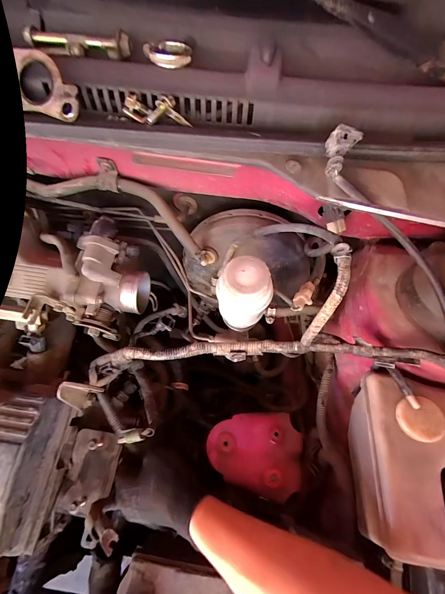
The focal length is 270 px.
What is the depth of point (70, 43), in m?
0.275
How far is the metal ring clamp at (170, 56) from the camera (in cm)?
27.7
